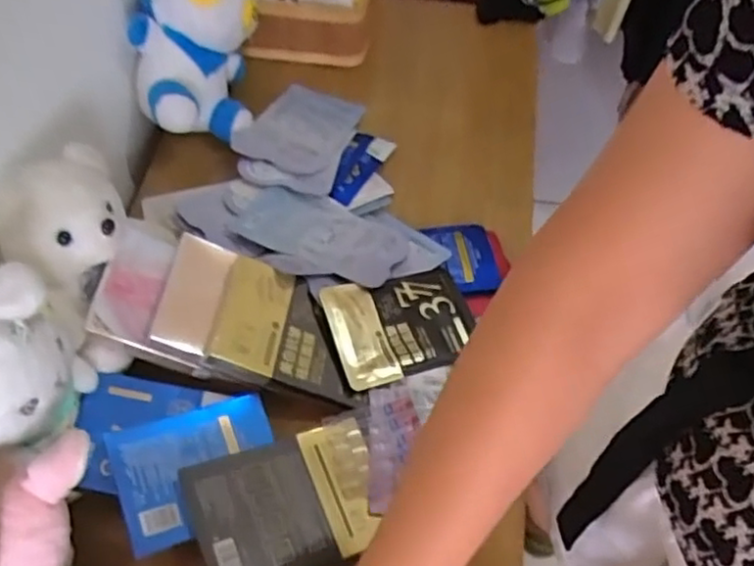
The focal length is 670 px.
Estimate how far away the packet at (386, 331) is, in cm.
73.5
